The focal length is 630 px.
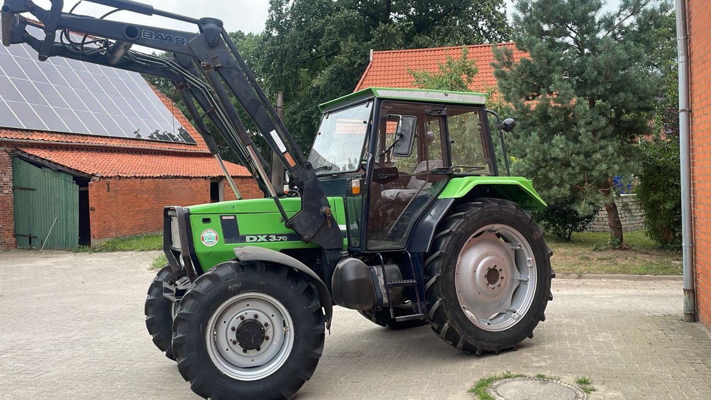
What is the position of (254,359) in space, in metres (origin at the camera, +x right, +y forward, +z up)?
(-0.77, 4.84, -1.22)

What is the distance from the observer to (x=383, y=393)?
4.93 metres

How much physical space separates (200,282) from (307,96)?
96.4 feet

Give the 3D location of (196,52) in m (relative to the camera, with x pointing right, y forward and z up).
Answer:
(-1.27, 5.01, 1.18)

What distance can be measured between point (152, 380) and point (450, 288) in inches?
108

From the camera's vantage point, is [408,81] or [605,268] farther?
[408,81]

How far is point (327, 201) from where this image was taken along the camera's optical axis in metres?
5.53

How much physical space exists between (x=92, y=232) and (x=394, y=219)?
49.5 feet

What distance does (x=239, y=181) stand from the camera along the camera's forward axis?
2509 centimetres

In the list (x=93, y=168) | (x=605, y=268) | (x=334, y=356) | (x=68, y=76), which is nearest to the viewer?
(x=334, y=356)

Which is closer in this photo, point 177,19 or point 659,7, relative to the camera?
point 177,19

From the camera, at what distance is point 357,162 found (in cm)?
580

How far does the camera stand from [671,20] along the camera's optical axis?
13105 mm

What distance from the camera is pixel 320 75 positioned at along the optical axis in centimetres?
3085

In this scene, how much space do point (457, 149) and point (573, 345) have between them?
2216 mm

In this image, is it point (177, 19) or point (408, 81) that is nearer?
point (177, 19)

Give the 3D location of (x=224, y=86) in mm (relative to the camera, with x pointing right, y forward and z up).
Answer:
(-1070, 5147, 926)

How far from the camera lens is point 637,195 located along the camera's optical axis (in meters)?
13.7

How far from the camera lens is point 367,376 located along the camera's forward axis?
5.42m

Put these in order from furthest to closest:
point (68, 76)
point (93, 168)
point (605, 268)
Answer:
1. point (68, 76)
2. point (93, 168)
3. point (605, 268)

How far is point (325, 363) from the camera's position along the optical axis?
5.83 m

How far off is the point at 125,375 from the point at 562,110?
9996mm

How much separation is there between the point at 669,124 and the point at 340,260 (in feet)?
37.3
